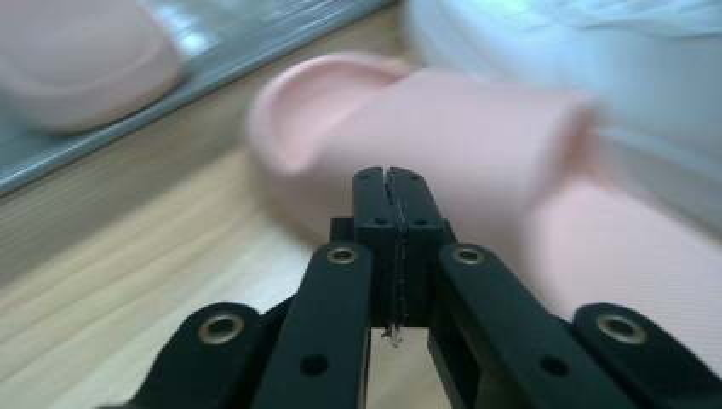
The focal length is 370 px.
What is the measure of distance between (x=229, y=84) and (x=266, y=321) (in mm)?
194

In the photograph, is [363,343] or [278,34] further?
[278,34]

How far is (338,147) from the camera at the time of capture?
0.14 metres

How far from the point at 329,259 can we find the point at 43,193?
0.18 m

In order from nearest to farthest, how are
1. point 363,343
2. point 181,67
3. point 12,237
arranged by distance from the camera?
point 363,343
point 12,237
point 181,67

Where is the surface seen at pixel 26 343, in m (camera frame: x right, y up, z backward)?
(-0.133, -0.055, -0.147)

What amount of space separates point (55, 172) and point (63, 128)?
25 millimetres

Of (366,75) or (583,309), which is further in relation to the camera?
(366,75)

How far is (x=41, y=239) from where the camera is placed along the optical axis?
167 millimetres

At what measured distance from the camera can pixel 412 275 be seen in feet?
0.27

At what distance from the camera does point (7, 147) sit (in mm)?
184

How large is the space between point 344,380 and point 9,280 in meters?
0.18

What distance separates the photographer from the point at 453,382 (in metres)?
0.07

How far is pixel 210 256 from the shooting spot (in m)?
0.17

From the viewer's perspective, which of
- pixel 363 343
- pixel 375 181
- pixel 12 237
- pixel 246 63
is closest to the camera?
pixel 363 343

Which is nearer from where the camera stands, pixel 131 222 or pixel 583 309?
pixel 583 309

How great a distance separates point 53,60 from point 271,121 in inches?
4.36

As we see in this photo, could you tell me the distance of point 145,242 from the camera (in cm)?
17.1

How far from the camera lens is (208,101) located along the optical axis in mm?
215

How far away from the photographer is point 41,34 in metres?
0.18

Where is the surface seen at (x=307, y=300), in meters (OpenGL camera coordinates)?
(-0.009, -0.016, -0.063)

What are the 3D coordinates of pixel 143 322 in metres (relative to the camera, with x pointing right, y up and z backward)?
(-0.091, -0.050, -0.154)

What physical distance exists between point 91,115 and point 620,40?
9.91 inches
